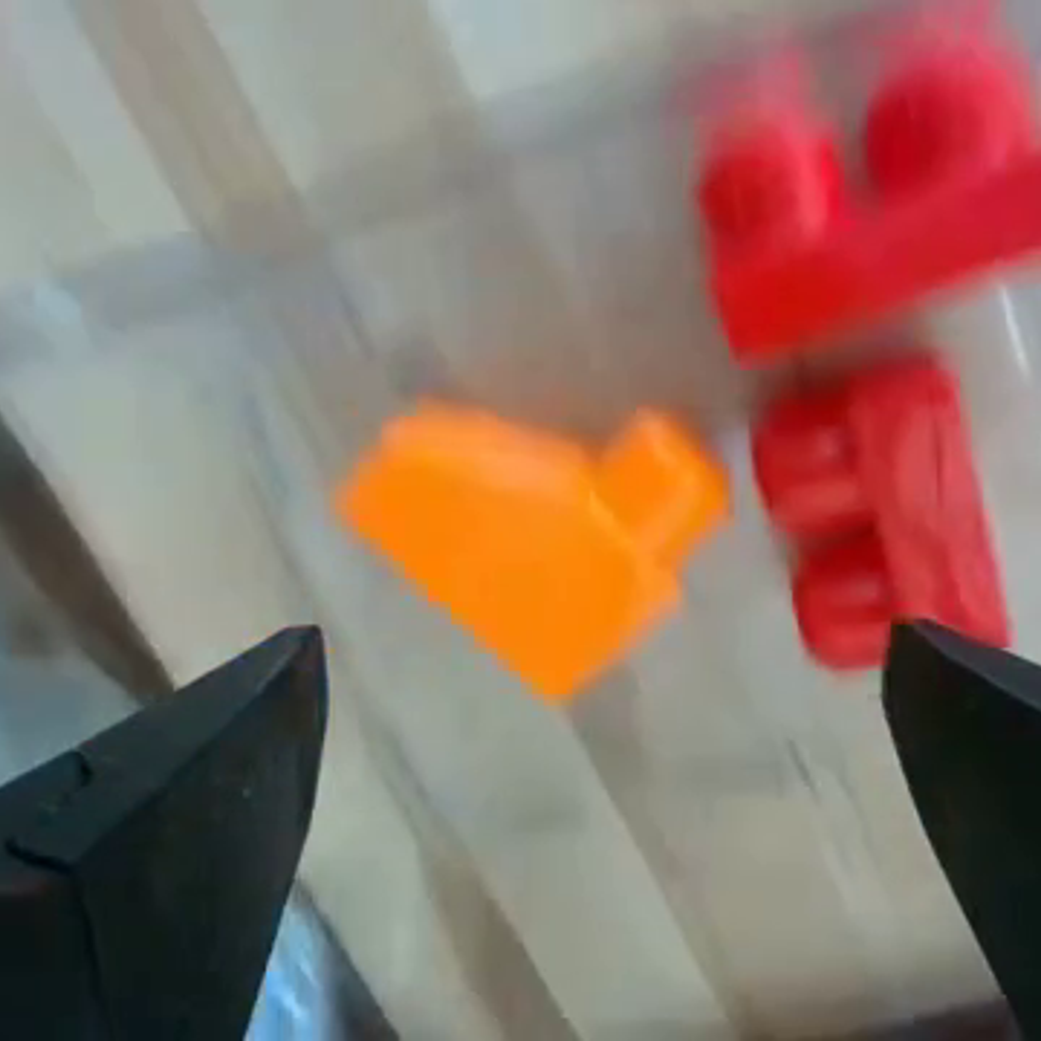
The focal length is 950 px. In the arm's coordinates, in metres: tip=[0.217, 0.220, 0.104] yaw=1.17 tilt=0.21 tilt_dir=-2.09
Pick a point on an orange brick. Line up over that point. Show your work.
Orange brick: pixel (530, 542)
Where the gripper would land: (682, 482)
Offset right in the image ≈ -0.029 m
Offset up in the image ≈ -0.012 m
Image right, in the arm's axes = (cos(yaw), sin(yaw)) = (cos(1.17), sin(1.17)) = (0.390, 0.921)
Image up, in the arm's axes = (-sin(yaw), cos(yaw)) = (-0.921, 0.390)
Move = offset right × image right + offset up × image up = -0.029 × (0.390, 0.921) + (-0.012) × (-0.921, 0.390) = (0.000, -0.031) m
Goal = tip + move = (0.217, 0.220) + (0.000, -0.031) = (0.217, 0.189) m
Length of the move = √(0.000² + (-0.031)²) = 0.031 m
Lined up before moving (within 0.02 m)? 0.031 ≥ 0.02, so no
